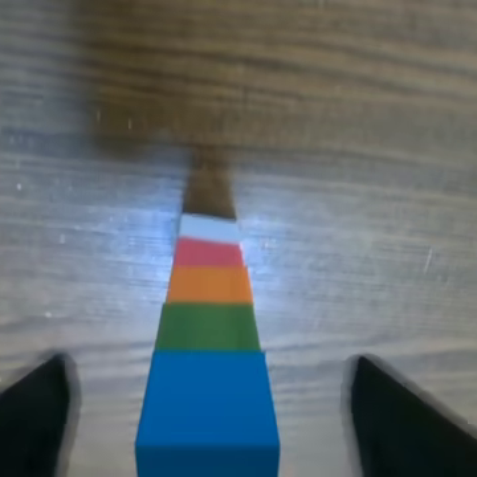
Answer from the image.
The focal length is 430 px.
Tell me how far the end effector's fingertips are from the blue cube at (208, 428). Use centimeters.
roughly 1.9 cm

